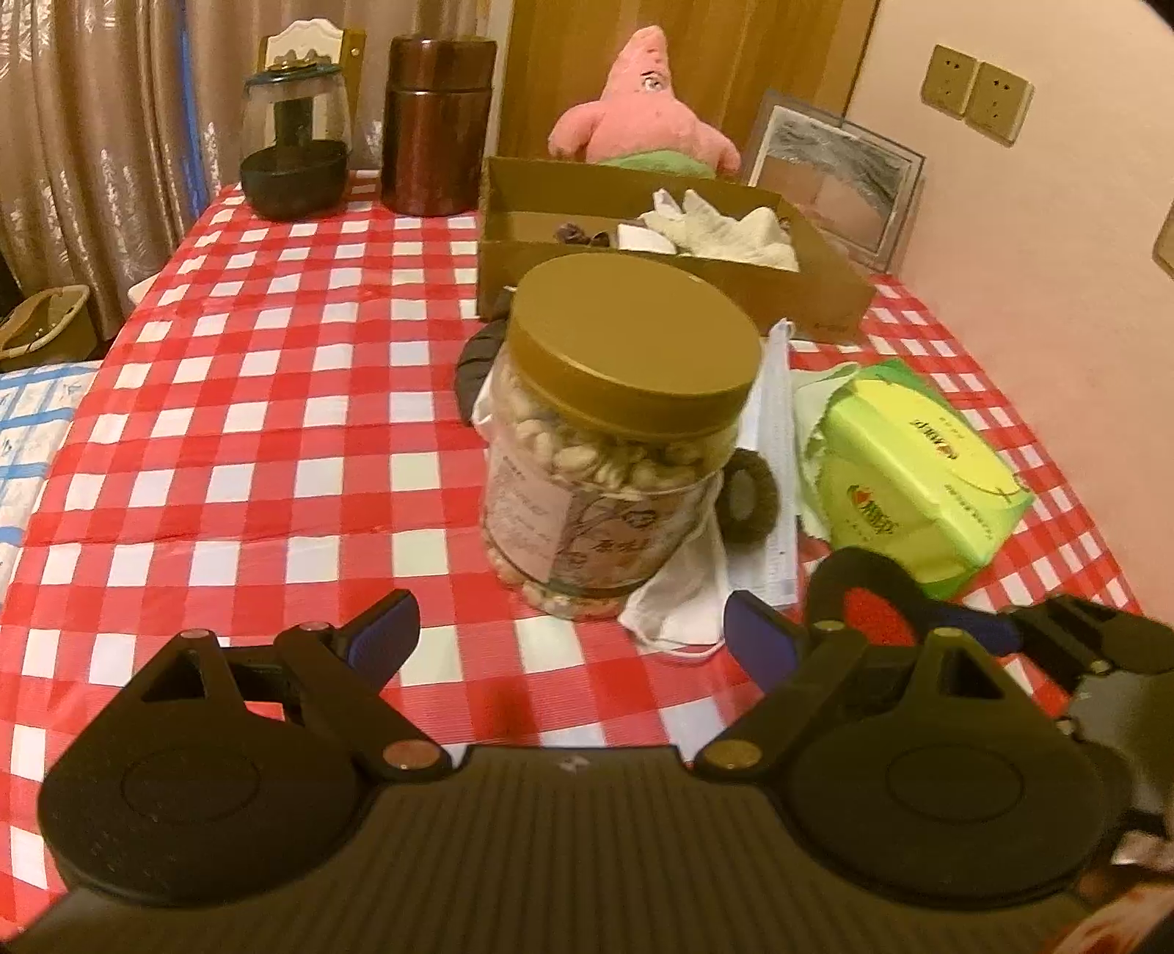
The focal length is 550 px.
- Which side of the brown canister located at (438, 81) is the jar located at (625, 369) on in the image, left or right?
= right
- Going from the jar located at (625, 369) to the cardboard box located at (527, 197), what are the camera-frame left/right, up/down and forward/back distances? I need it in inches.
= 2.5 left; 9.8 up; 14.1 forward
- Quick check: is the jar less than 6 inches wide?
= Yes.
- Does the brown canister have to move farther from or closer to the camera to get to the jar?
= closer
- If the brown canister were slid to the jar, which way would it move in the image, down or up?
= down
